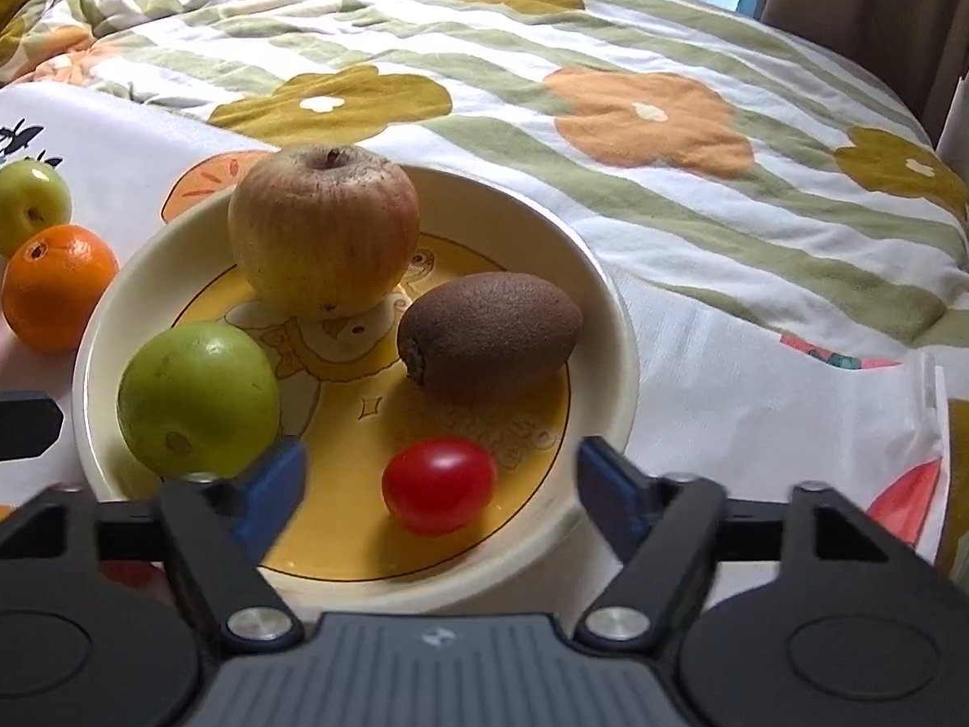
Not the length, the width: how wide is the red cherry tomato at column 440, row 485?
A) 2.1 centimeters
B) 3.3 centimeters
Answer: B
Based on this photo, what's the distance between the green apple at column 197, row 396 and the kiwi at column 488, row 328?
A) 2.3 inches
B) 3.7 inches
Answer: B
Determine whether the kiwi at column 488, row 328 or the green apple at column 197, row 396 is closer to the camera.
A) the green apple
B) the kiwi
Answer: A
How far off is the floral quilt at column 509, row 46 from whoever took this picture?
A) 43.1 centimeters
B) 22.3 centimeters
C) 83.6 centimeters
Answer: C
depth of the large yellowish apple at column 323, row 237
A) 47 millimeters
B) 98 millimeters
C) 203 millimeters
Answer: C
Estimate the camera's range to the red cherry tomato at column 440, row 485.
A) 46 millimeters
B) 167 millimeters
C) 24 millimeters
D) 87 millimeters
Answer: B
